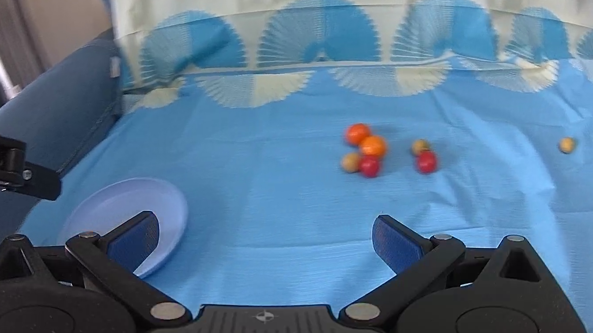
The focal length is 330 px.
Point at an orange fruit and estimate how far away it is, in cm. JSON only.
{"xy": [374, 144], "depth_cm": 43.6}
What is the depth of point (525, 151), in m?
0.370
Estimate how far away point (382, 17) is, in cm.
63.1
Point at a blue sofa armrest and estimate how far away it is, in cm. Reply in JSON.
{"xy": [67, 110], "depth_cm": 54.9}
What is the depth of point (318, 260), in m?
0.336
